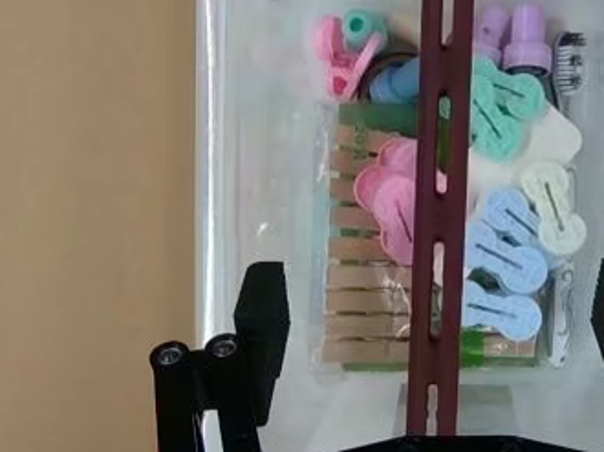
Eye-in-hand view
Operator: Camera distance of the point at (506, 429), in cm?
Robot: 38.5 cm.
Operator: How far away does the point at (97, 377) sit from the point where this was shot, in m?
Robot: 0.524 m.
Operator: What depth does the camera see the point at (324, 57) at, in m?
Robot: 0.417 m.
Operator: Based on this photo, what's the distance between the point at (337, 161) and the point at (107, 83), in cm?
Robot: 18.8 cm.
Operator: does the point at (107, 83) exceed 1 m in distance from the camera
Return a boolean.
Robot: False
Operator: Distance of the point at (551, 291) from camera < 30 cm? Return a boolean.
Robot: False
